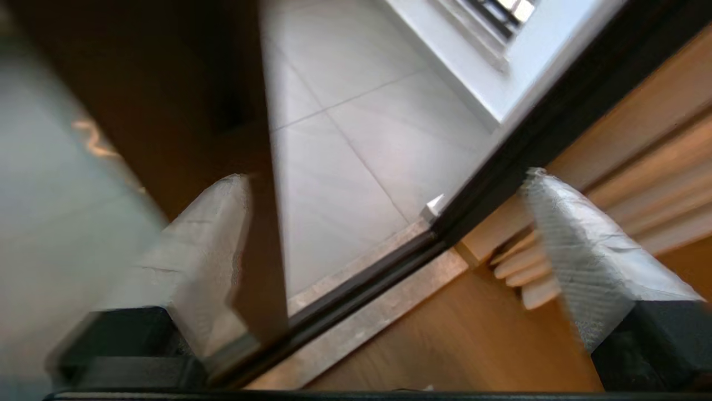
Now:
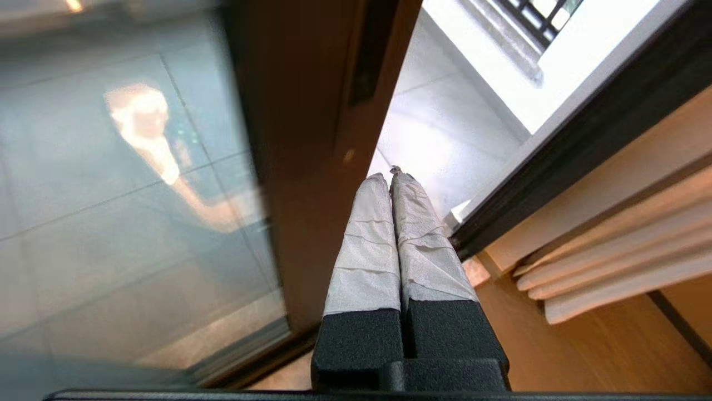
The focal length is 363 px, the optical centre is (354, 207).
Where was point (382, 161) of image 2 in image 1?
[357, 159]
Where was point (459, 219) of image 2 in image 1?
[435, 212]
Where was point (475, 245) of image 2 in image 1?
[451, 237]
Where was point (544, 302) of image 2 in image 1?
[521, 288]
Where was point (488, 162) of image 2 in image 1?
[459, 154]
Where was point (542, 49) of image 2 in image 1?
[505, 40]
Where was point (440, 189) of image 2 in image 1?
[414, 184]
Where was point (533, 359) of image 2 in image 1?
[513, 344]
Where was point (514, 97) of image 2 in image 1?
[482, 89]
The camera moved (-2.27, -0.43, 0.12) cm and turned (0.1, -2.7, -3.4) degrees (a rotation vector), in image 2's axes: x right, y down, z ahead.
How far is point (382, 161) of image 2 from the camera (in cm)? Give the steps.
Match in image 1: (357, 159)
Lens distortion: small
With the camera's turn undone = (357, 159) rotated by (-0.1, 2.7, 3.4) degrees = (377, 160)
Parallax in x = 377 - 382 = -5 px, too small to triangulate
Depth by eye ≈ 142.7 cm
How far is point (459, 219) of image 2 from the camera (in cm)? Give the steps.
Match in image 1: (435, 212)
Lens distortion: small
With the camera's turn undone = (435, 212) rotated by (-0.1, 2.7, 3.4) degrees = (453, 218)
Parallax in x = 453 - 459 = -6 px, too small to triangulate
Depth by eye ≈ 125.6 cm
